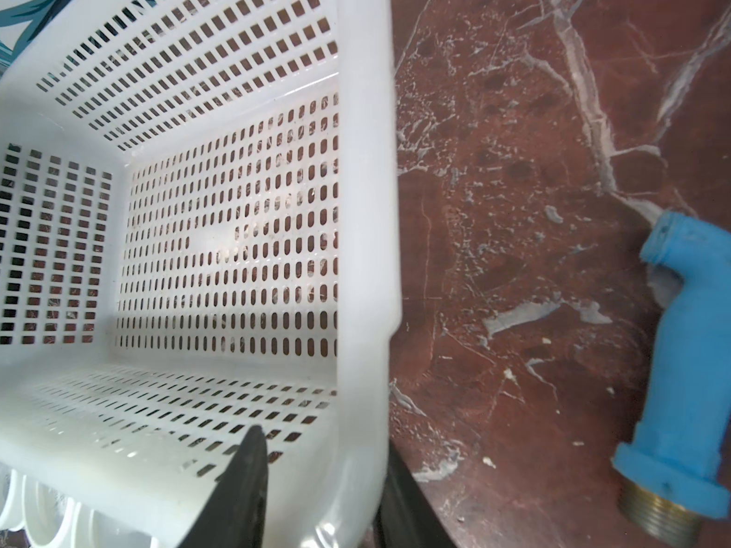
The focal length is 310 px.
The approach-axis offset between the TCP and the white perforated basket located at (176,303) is 162 mm.
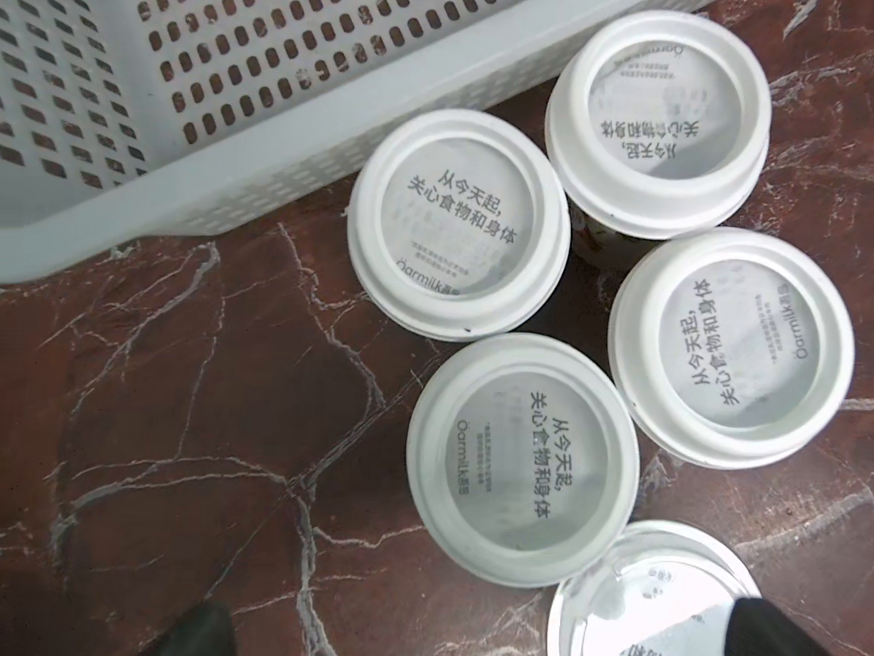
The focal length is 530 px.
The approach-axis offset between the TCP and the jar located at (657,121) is 131 mm.
